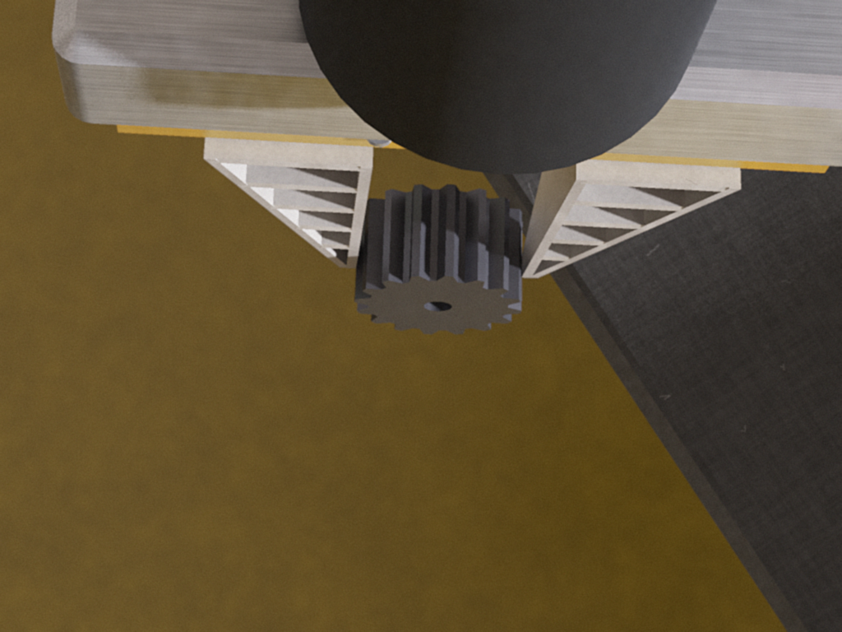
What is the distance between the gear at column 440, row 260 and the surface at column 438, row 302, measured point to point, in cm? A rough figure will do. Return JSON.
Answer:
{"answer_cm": 2}
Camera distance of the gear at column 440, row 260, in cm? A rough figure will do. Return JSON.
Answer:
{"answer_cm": 40}
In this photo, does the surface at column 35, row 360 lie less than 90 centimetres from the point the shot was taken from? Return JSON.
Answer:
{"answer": false}
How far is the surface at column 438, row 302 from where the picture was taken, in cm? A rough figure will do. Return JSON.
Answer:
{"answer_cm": 42}
